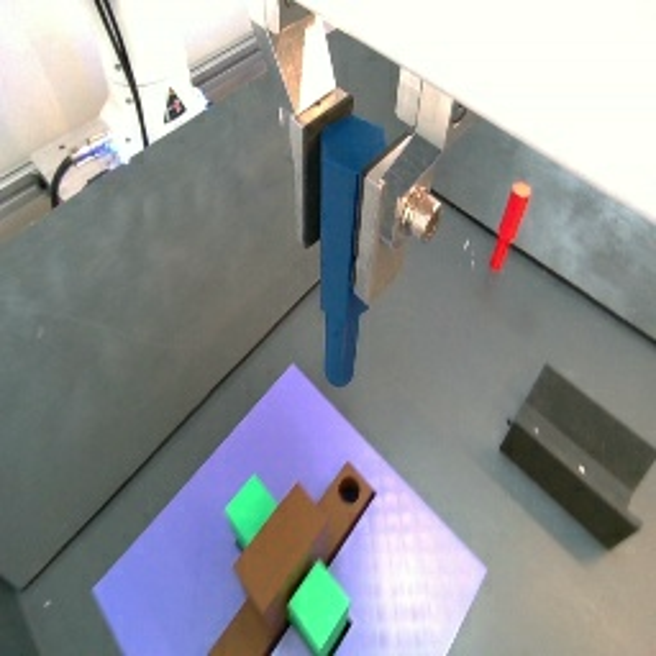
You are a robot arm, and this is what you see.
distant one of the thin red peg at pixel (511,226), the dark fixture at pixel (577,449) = The thin red peg
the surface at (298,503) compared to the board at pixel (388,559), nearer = The surface at (298,503)
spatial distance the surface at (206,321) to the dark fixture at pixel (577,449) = 42.4 cm
